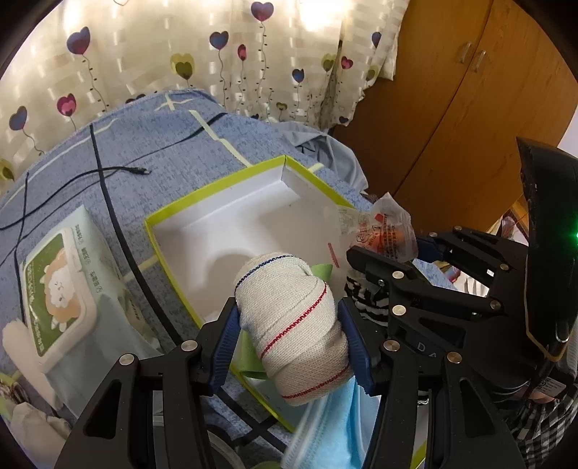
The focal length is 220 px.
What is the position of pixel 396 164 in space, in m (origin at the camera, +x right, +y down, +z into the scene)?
(0.435, -0.325, 0.782)

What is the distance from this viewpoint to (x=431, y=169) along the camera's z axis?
0.675 metres

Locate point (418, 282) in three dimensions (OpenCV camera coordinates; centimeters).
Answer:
(7.1, 2.1, 10.6)

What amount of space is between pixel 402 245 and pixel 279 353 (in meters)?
0.108

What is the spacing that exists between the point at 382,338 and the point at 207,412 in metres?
0.124

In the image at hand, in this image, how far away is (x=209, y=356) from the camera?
7.0cm

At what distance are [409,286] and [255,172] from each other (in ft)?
0.538

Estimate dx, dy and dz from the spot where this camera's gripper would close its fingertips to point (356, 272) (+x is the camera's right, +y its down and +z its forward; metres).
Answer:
(0.050, -0.014, 0.027)

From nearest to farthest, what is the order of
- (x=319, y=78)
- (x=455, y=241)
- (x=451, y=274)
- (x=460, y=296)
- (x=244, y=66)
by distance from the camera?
(x=460, y=296), (x=455, y=241), (x=244, y=66), (x=319, y=78), (x=451, y=274)

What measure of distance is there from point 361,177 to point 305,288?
2.090 feet

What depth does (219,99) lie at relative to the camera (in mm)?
440

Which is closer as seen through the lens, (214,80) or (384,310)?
(384,310)

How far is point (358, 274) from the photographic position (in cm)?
15.7

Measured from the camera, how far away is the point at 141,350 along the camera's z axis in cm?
8.7

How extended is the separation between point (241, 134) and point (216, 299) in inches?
8.75

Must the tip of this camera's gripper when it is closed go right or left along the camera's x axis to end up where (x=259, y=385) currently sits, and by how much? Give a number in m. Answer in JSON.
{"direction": "left", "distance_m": 0.020}

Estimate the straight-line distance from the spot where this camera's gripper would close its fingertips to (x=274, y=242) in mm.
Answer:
75

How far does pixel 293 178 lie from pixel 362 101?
0.764 metres

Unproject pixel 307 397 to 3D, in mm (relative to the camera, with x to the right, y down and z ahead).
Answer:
(9, 68, 82)

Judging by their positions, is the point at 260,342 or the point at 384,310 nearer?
the point at 260,342

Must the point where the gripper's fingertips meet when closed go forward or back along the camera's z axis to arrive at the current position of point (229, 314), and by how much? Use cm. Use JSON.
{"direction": "back", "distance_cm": 3.3}

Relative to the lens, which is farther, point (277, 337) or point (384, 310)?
point (384, 310)

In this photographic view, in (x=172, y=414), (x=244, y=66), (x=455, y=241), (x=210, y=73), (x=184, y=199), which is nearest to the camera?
(x=172, y=414)

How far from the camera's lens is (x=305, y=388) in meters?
0.082

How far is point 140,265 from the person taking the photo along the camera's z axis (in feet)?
0.521

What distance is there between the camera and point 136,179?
0.683 feet

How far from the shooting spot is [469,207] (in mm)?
624
